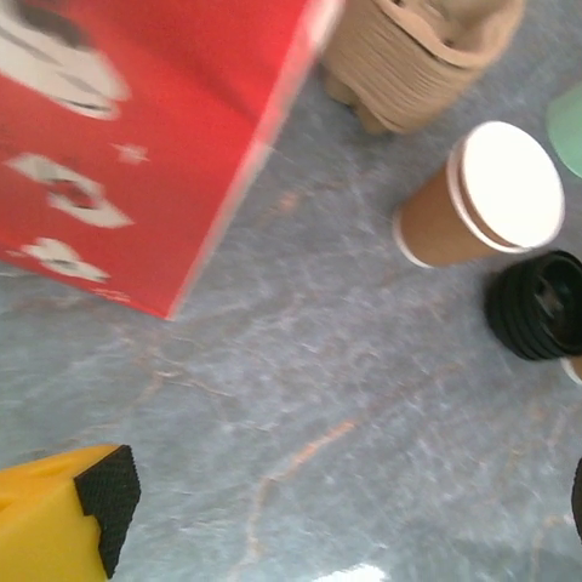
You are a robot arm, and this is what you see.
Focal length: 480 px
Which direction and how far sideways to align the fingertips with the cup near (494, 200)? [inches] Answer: Right by 3.5 in
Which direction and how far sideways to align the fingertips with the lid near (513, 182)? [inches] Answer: Right by 4.1 in
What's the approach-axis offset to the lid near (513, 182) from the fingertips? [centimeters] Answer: 25.1 cm
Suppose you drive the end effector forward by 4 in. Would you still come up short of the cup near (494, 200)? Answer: Yep
